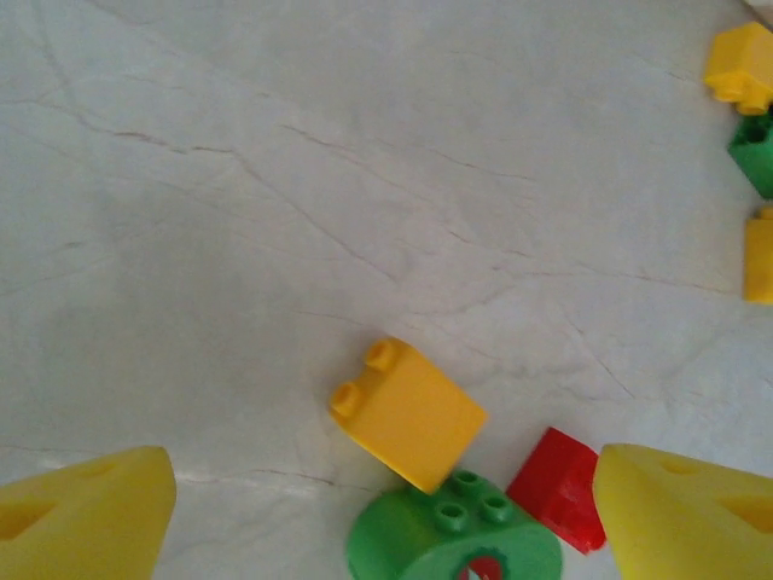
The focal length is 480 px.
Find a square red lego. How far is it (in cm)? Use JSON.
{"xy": [551, 486], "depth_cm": 16.6}
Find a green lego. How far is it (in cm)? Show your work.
Position in the image: (463, 532)
Opposite edges: (354, 525), (540, 525)
Size in pixels = 540 − 354 = 186 px
Actual size ≈ 5.8 cm
Distance = focal length × actual size / size in pixels = 480 × 5.8 / 186 = 15.0 cm
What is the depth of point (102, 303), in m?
0.12
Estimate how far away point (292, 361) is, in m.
0.14
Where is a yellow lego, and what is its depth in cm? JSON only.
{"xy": [404, 411], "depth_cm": 13.8}
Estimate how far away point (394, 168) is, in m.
0.14
